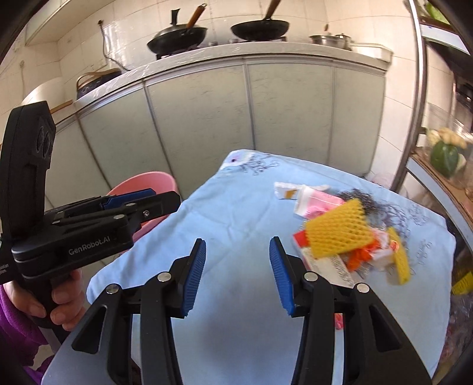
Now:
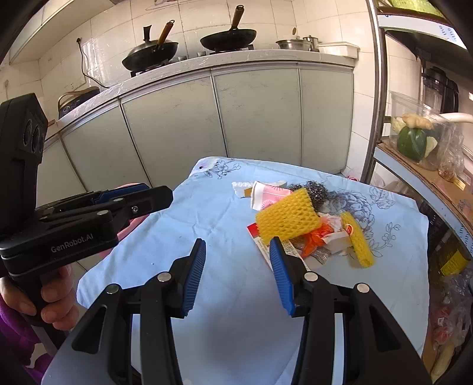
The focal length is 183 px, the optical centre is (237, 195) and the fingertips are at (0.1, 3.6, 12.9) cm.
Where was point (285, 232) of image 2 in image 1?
[338, 246]
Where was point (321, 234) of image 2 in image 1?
[370, 250]
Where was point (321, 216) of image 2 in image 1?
[371, 230]
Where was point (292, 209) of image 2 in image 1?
[345, 221]
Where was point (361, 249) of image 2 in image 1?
[403, 268]
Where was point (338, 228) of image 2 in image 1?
[385, 245]
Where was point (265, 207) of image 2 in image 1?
[311, 214]
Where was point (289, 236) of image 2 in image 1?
[341, 251]
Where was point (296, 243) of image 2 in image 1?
[341, 257]
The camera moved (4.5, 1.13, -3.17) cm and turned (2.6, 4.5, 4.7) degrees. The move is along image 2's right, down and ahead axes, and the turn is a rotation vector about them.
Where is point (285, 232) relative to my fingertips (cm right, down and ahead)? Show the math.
Same point in image 1: (338, 246)
Lens distortion: too large to triangulate
Estimated depth ≈ 21.5 cm
Right of the camera ≈ 6.0 cm
Down from the camera ≈ 4.5 cm
Offset = (right, down, depth) − fingertips = (6.0, 4.5, 21.5) − (0.1, 3.6, 12.9) = (5.9, 0.9, 8.6) cm
Would the fingertips close on that exact spot? no
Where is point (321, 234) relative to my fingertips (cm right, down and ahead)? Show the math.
Same point in image 1: (370, 250)
Lens distortion: too large to triangulate
Estimated depth ≈ 21.1 cm
Right of the camera ≈ 10.8 cm
Down from the camera ≈ 5.0 cm
Offset = (right, down, depth) − fingertips = (10.8, 5.0, 21.1) − (0.1, 3.6, 12.9) = (10.7, 1.4, 8.2) cm
Would the fingertips close on that exact spot? no
